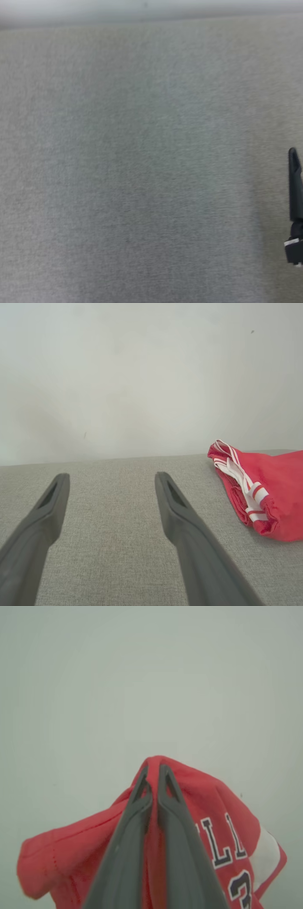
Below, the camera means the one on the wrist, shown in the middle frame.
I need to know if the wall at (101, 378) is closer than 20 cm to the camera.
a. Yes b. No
b
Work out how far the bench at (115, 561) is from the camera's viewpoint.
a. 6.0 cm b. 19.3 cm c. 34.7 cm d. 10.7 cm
b
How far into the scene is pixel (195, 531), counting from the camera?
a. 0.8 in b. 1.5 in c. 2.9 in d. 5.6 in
c
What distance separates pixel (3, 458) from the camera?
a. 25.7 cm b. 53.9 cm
b
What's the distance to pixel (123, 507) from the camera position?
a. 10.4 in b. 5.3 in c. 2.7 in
a
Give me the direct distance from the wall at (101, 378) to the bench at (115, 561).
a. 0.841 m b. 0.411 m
b
